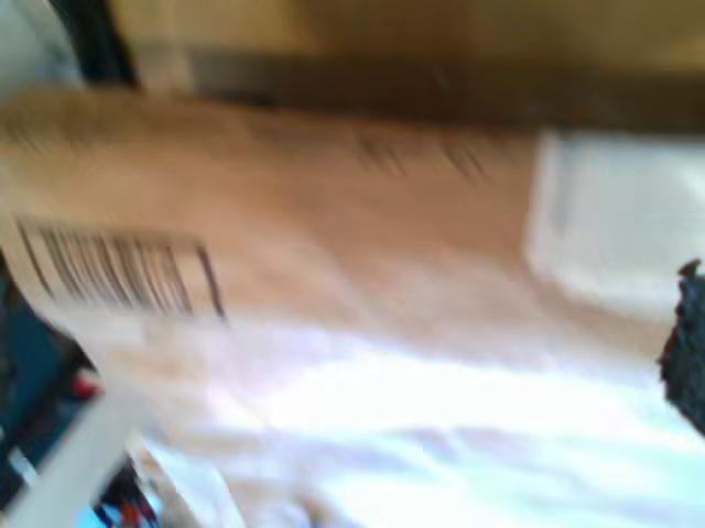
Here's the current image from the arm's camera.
> How big is the depth gap between the point at (134, 327) and the point at (96, 180) (centimetres)? Digits only.
4.9
> Guess how far the point at (423, 340) is from the lens. (in centimetres) Digits only.
21.5
> What's the depth to the point at (605, 224) (centimetres)? Digits only.
17.1
> Depth of the point at (676, 64) from the viewer (centimetres)? Digits only.
22.1
> How much distance lies between the point at (605, 224) and the point at (676, 64), point to point (centimetres)? Digits only.
8.6
> Please compute the straight-line distance between the point at (423, 340) and the point at (468, 307). (in centimetres) Digits only.
2.4
> What's the distance from my viewpoint to the point at (468, 307) (centimetres)? Digits only.
19.8
